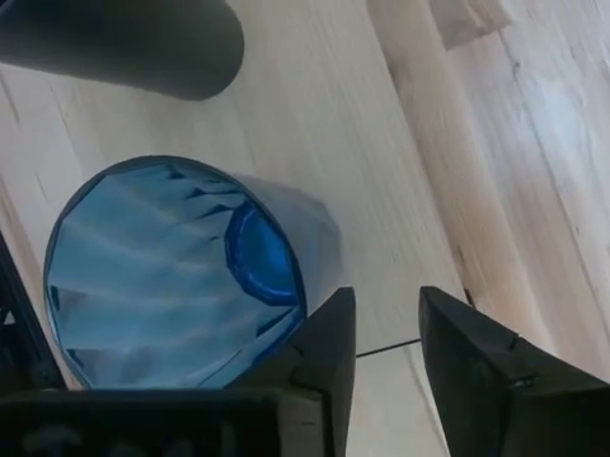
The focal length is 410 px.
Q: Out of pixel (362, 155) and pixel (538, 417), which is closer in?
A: Pixel (538, 417).
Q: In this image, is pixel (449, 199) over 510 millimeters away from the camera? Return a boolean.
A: False
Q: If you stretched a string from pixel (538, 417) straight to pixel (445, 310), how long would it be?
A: 38 millimeters.
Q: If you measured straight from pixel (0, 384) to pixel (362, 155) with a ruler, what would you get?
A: 325 millimeters.
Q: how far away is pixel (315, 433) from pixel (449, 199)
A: 226 millimeters.
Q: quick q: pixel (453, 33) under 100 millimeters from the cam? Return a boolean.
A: False
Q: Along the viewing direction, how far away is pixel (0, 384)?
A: 335 millimeters.
